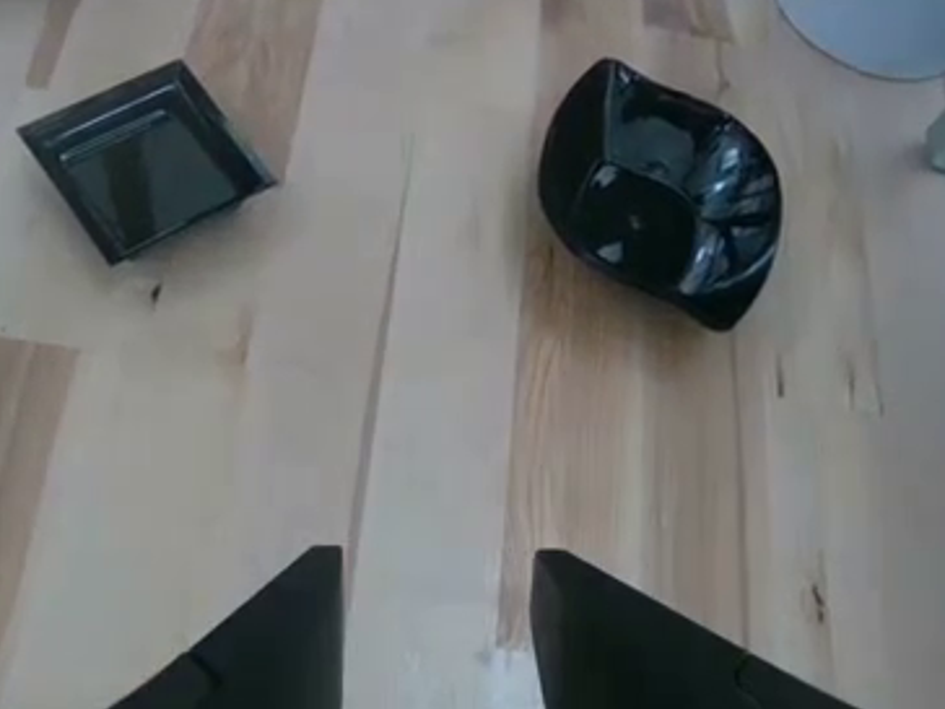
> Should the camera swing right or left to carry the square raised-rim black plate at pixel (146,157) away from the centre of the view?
right
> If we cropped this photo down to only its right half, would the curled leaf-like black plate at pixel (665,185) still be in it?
yes
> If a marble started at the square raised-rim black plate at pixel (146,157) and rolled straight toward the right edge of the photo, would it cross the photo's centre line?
yes
